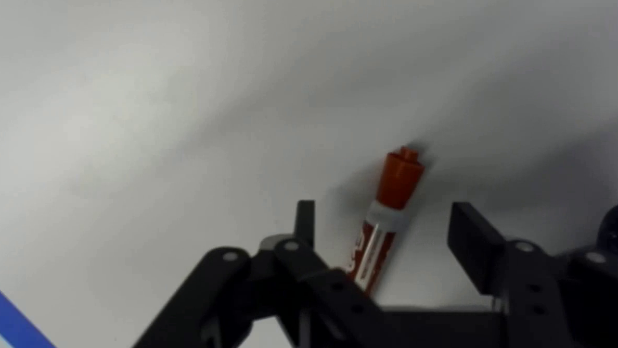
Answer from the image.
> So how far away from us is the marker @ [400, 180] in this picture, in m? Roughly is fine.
That's 0.18 metres.
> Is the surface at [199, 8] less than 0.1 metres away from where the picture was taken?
no
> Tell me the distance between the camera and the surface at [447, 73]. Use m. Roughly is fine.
Approximately 0.18 metres.
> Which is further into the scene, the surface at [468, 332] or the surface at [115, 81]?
The surface at [115, 81] sits farther back.
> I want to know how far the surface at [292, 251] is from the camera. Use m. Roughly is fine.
The surface at [292, 251] sits about 0.12 metres away.
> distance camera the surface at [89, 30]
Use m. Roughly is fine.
Estimated at 0.18 metres.
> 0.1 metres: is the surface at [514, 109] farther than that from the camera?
yes
